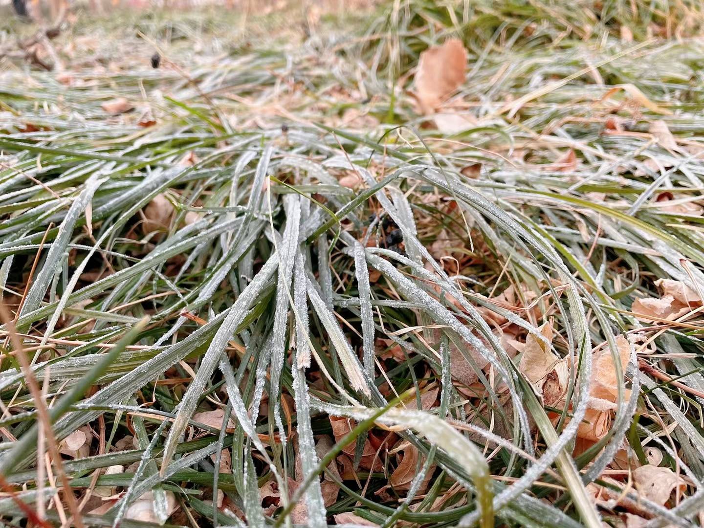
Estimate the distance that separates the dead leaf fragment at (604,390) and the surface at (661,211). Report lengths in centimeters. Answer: 15.4
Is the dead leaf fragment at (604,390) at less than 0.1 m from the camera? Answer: No.
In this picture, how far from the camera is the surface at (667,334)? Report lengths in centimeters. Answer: 26.1
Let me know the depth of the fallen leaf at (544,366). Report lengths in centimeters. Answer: 23.6
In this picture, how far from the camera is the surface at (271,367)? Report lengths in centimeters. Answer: 23.5
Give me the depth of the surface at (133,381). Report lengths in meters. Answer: 0.224
